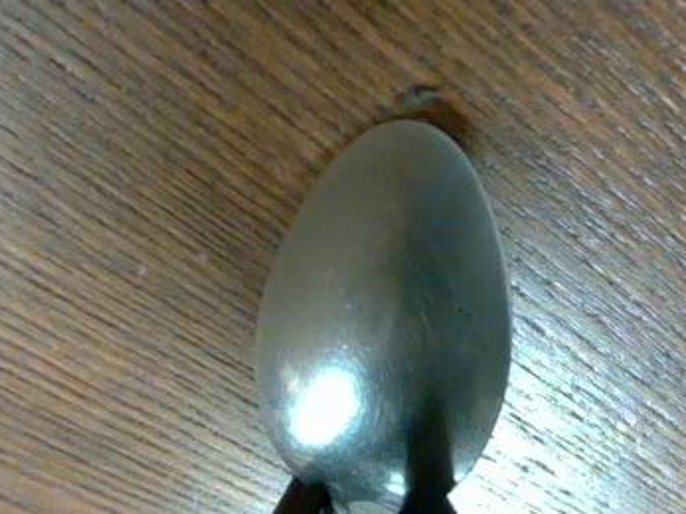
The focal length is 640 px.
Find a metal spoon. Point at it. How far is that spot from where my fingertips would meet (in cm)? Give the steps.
Where the fingertips would meet: pixel (365, 489), depth ≈ 9.5 cm
Metal spoon: pixel (384, 309), depth ≈ 6.9 cm
Forward = object depth − fingertip depth = 6.9 − 9.5 = -2.6 cm
Right of the fingertips ≈ 0.2 cm
Down from the fingertips ≈ -2.9 cm
Straight-line distance = √(forward² + right² + down²) = √((-2.6)² + 0.2² + (-2.9)²) = 3.9 cm
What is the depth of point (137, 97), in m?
0.066
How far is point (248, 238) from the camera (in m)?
0.075
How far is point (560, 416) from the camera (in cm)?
9.0
